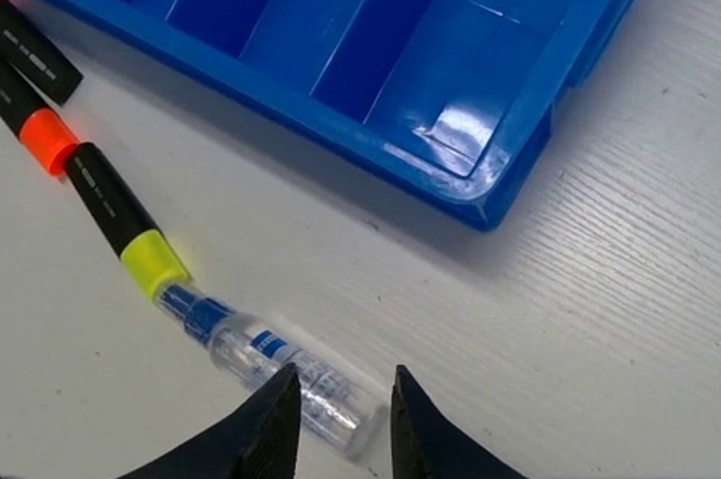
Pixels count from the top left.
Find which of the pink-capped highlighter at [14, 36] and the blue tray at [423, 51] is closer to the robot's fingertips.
the blue tray
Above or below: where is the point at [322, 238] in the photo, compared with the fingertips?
above
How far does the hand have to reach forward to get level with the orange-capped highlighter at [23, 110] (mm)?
approx. 232 mm
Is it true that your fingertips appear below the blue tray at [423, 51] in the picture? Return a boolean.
true
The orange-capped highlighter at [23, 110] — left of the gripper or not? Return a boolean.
true
